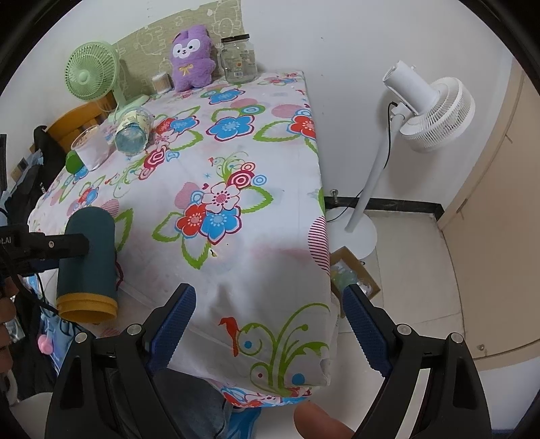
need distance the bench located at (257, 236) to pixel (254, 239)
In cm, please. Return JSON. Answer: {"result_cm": 0.3}
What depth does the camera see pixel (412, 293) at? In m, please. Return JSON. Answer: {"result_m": 0.789}
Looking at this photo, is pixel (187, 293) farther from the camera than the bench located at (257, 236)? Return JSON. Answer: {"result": false}
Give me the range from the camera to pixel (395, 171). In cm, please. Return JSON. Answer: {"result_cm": 81.9}
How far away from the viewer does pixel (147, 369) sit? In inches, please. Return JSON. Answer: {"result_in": 2.0}
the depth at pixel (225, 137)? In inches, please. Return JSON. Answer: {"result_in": 11.0}
